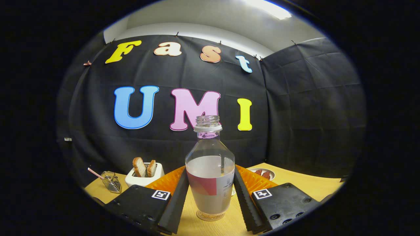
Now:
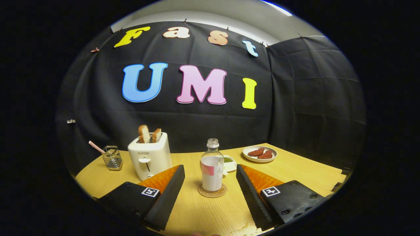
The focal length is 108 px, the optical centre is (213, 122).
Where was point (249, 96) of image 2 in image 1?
[244, 118]
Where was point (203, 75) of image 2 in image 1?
[196, 99]
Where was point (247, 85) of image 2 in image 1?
[242, 105]
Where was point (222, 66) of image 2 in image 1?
[215, 87]
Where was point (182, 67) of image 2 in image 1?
[174, 91]
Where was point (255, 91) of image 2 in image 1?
[250, 111]
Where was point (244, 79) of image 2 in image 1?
[238, 100]
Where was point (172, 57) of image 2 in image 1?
[163, 78]
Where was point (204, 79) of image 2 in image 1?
[198, 104]
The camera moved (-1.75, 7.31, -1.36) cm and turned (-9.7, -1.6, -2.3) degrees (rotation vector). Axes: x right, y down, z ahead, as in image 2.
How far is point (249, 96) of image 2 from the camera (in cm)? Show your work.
Match in image 1: (244, 118)
Lens distortion: too large to triangulate
Estimated depth ≈ 85.5 cm
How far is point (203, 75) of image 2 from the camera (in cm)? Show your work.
Match in image 1: (196, 99)
Lens distortion: too large to triangulate
Estimated depth ≈ 66.1 cm
